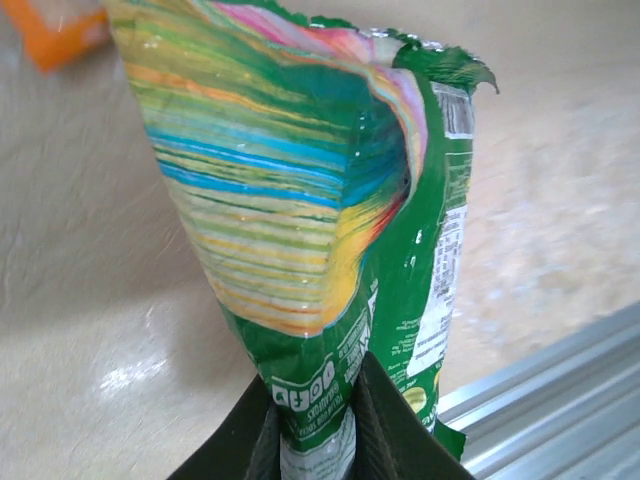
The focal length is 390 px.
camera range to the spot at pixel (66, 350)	0.137 m
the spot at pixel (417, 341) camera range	0.129 m
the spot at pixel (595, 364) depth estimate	0.247 m
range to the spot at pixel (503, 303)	0.210 m
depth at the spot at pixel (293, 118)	0.062 m
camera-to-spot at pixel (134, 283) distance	0.142 m
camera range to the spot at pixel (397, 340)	0.122 m
